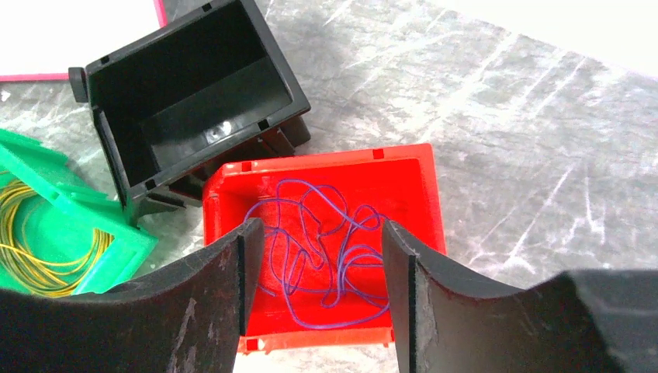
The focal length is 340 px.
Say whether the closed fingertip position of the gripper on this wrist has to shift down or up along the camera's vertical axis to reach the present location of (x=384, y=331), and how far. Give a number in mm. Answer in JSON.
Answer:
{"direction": "down", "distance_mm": 68}

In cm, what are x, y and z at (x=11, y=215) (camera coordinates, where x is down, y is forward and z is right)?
(2.9, 31.6, -30.7)

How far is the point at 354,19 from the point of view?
0.333m

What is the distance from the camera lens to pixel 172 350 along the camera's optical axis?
66mm

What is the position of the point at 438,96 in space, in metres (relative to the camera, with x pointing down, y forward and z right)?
(-0.081, 0.307, 0.095)

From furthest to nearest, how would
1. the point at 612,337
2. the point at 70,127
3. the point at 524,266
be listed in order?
the point at 70,127 → the point at 524,266 → the point at 612,337

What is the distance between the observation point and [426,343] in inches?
2.99

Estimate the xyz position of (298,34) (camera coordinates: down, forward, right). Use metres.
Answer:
(-0.150, 0.336, -0.037)

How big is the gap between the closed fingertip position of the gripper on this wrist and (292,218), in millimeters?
149

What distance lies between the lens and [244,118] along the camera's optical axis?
32.2 centimetres

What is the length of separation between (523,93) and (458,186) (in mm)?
104

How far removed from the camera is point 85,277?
0.852ft

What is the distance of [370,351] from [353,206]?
0.118 meters

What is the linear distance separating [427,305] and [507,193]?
0.803 ft

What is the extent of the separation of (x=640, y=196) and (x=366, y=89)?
0.245 m

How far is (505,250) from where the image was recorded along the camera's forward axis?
0.275m

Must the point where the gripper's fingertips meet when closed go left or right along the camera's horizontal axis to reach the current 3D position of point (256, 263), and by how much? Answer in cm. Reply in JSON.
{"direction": "left", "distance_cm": 2.5}

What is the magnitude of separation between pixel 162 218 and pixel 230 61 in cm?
16.0

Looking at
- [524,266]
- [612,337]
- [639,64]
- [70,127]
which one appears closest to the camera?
[612,337]

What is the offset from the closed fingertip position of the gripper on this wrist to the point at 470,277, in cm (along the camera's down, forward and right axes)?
(0.3, -7.0, 3.8)

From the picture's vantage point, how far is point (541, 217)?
27.7 cm

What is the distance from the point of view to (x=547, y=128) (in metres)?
0.291

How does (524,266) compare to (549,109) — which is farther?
(549,109)

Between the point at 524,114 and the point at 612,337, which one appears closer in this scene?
the point at 612,337

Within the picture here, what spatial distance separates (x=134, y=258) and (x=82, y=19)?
0.712 ft

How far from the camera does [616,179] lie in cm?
27.7

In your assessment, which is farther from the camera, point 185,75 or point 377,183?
point 185,75
